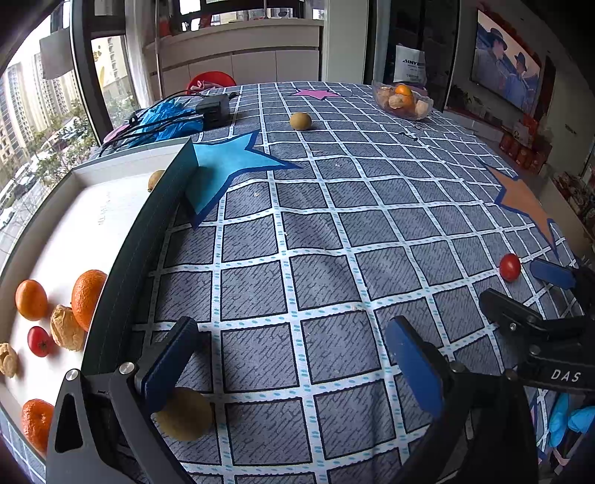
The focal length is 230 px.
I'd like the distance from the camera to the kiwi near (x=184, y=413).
About 6.9 centimeters.
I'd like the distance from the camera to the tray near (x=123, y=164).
About 19.5 centimeters.
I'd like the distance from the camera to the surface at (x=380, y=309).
About 11.9 centimeters.
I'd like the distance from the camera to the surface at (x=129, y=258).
About 11.2 centimeters.
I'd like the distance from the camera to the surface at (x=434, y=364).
About 6.2 centimeters.
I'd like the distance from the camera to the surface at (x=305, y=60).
About 109.9 centimeters.
